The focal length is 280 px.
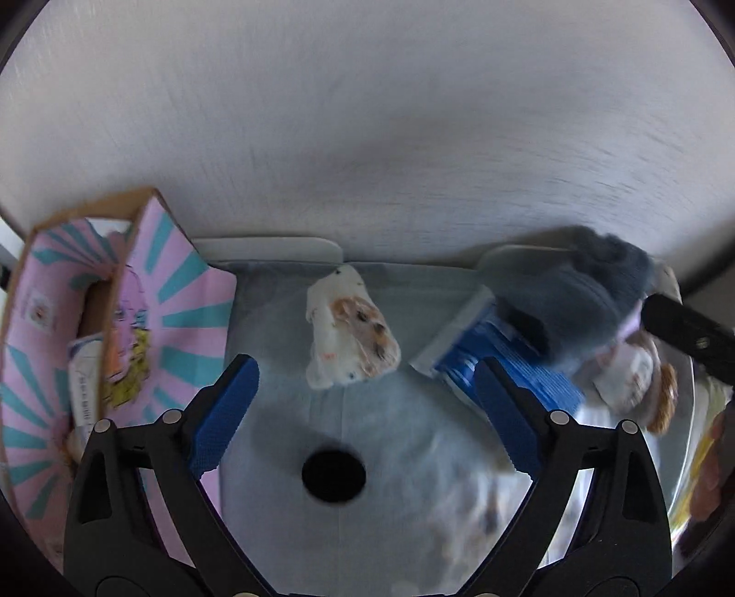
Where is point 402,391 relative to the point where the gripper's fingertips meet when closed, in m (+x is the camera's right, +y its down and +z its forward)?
(0.023, 0.027, 0.050)

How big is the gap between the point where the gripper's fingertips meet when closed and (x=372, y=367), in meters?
0.029

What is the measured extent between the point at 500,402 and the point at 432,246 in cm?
14.7

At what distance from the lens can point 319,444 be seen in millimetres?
161

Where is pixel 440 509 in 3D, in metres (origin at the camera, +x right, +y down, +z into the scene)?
(0.049, 0.141, 0.145)

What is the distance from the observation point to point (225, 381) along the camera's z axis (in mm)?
87

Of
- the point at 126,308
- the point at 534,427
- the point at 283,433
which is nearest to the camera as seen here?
the point at 534,427

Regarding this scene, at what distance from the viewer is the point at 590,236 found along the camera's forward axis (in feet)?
0.529

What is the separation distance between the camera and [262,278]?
207 millimetres

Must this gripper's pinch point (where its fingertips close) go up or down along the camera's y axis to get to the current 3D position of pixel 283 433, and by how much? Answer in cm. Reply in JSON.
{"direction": "down", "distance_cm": 5.2}

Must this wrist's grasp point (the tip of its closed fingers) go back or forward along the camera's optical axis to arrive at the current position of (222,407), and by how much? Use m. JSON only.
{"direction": "back", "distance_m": 0.053}

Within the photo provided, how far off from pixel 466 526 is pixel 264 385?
0.173 metres

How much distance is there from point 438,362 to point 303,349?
0.092 metres

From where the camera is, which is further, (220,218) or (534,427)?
(220,218)

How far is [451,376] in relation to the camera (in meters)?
0.173

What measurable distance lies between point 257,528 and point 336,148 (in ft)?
0.771

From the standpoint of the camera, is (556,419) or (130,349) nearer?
(556,419)

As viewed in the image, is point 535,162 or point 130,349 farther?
point 535,162

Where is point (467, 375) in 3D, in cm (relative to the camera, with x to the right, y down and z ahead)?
(6.4, 4.9, 16.7)

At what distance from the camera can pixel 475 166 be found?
0.138m

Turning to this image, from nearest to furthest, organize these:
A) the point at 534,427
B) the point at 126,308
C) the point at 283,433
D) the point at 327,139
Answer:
the point at 534,427 → the point at 126,308 → the point at 327,139 → the point at 283,433

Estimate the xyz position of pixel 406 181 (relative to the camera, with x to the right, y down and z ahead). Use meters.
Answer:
(0.023, -0.067, 0.151)

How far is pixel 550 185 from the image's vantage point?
143 mm

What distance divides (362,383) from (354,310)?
52 mm

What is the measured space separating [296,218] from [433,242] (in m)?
0.101

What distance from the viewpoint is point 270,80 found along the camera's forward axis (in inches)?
3.53

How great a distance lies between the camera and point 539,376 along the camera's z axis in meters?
0.163
